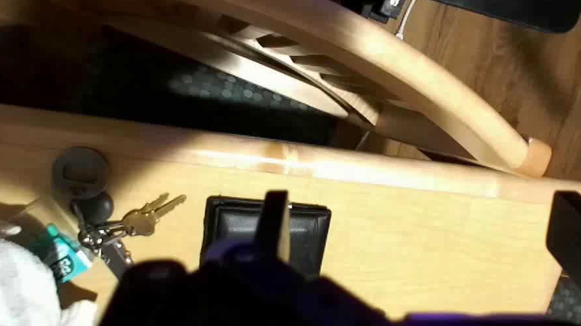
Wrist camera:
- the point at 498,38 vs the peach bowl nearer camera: Can't see any peach bowl.
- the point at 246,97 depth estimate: 77 cm.
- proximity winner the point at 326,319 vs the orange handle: Orange handle not visible.
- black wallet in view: Yes.
